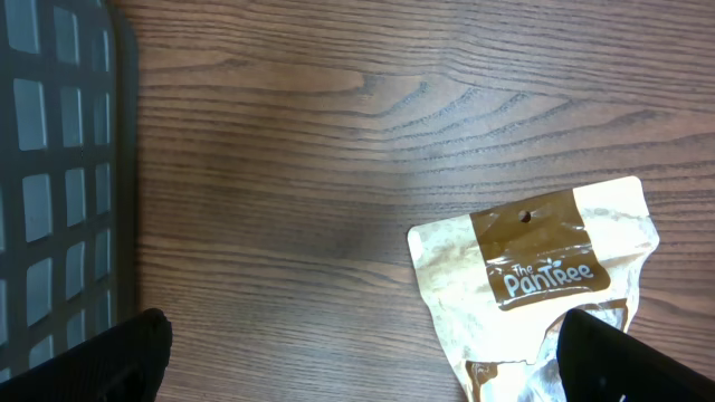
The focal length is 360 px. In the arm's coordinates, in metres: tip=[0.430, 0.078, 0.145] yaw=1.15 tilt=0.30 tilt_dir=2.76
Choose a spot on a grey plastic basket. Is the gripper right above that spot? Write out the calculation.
Grey plastic basket: at (68, 116)
Going straight down, the gripper lands at: (360, 216)
Offset right in the picture ~ -0.128 m
Offset up in the picture ~ 0.059 m
Picture right, in the arm's axes = (cos(yaw), sin(yaw)) = (cos(1.15), sin(1.15)) = (0.408, 0.913)
Picture up, in the arm's axes = (-sin(yaw), cos(yaw)) = (-0.913, 0.408)
Move = offset right * picture right + offset up * picture up = -0.128 * (0.408, 0.913) + 0.059 * (-0.913, 0.408) = (-0.106, -0.093) m
New position = tip + move = (0.430, 0.078) + (-0.106, -0.093) = (0.324, -0.015) m
Distance to move = sqrt((-0.106)**2 + (-0.093)**2) = 0.141 m
Lined up (within 0.02 m)? 0.141 >= 0.02, so no
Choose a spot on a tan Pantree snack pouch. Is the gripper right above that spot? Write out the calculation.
Tan Pantree snack pouch: at (542, 256)
Going straight down, the gripper lands at: (360, 216)
Offset right in the picture ~ 0.126 m
Offset up in the picture ~ -0.027 m
Picture right, in the arm's axes = (cos(yaw), sin(yaw)) = (cos(1.15), sin(1.15)) = (0.408, 0.913)
Picture up, in the arm's axes = (-sin(yaw), cos(yaw)) = (-0.913, 0.408)
Move = offset right * picture right + offset up * picture up = 0.126 * (0.408, 0.913) + (-0.027) * (-0.913, 0.408) = (0.076, 0.104) m
New position = tip + move = (0.430, 0.078) + (0.076, 0.104) = (0.506, 0.182) m
Distance to move = sqrt(0.076**2 + 0.104**2) = 0.129 m
Lined up (within 0.02 m)? 0.129 >= 0.02, so no
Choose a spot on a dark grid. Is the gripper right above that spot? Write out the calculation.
Dark grid: at (36, 67)
Going straight down, the gripper lands at: (360, 216)
Offset right in the picture ~ -0.124 m
Offset up in the picture ~ 0.075 m
Picture right, in the arm's axes = (cos(yaw), sin(yaw)) = (cos(1.15), sin(1.15)) = (0.408, 0.913)
Picture up, in the arm's axes = (-sin(yaw), cos(yaw)) = (-0.913, 0.408)
Move = offset right * picture right + offset up * picture up = -0.124 * (0.408, 0.913) + 0.075 * (-0.913, 0.408) = (-0.119, -0.083) m
New position = tip + move = (0.430, 0.078) + (-0.119, -0.083) = (0.311, -0.005) m
Distance to move = sqrt((-0.119)**2 + (-0.083)**2) = 0.145 m
Lined up (within 0.02 m)? 0.145 >= 0.02, so no
